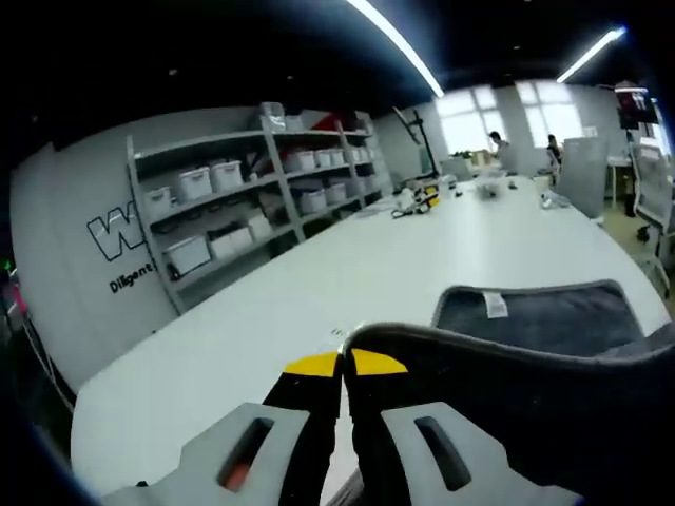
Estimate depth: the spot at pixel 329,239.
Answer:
0.97 meters
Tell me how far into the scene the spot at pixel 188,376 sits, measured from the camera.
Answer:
0.30 meters
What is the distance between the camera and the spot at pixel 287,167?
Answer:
2.75 meters
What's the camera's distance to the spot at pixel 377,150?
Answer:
4.77 meters
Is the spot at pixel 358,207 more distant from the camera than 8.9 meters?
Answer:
no
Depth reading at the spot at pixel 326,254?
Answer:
0.77 meters
